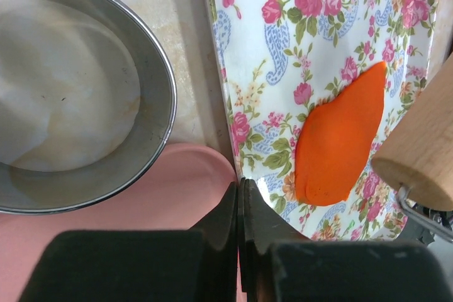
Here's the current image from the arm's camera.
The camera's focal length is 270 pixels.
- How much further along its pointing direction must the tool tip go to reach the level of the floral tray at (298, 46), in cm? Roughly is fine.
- The floral tray at (298, 46): 7 centimetres.
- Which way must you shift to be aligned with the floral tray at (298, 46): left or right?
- Right, that's it.
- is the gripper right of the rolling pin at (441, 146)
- no
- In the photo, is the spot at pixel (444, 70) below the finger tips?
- No.
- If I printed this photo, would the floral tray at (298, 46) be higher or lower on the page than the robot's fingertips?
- In the photo, the floral tray at (298, 46) appears higher than the robot's fingertips.
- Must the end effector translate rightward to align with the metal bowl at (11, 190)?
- no
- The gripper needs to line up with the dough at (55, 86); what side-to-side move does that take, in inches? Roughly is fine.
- I'd say 3 inches left.
